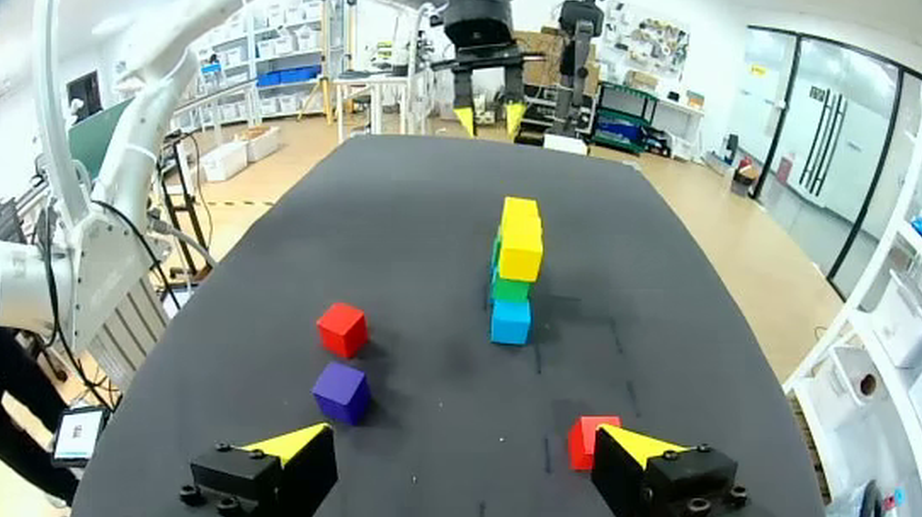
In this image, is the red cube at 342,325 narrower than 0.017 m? No.
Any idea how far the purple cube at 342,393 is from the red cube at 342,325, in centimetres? Around 7 cm.
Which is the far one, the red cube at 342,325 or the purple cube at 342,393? The red cube.
